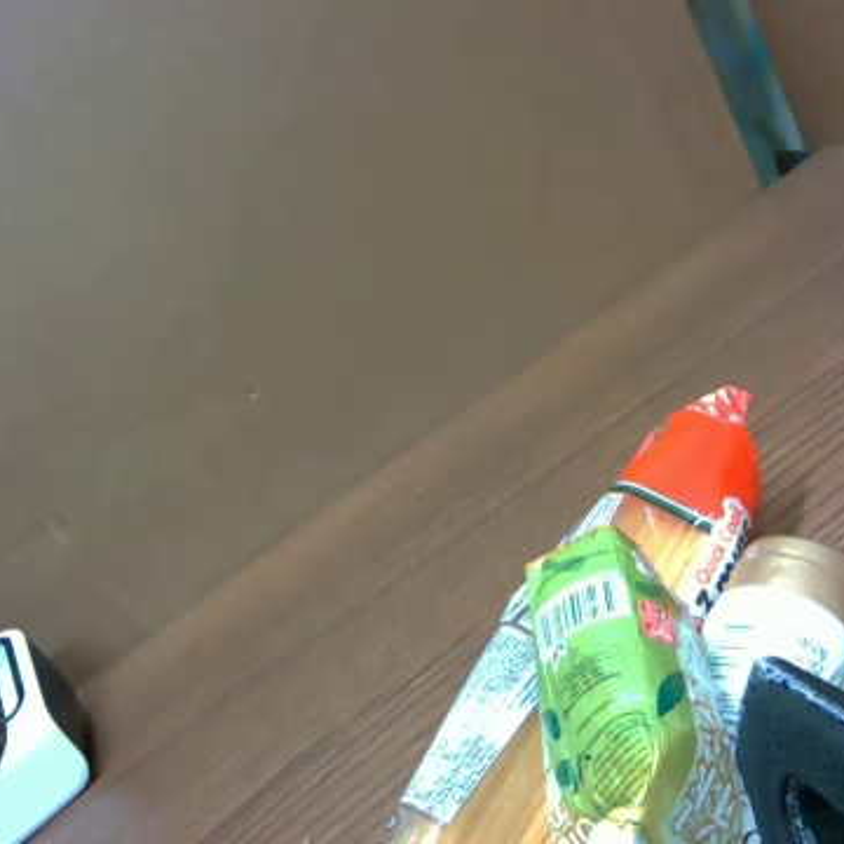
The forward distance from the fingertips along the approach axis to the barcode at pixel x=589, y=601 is 5 inches.
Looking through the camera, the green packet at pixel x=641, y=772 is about 8 inches away.
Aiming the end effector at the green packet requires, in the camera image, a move down.
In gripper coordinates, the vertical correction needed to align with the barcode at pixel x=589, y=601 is 3 inches down.
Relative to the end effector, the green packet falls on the right.
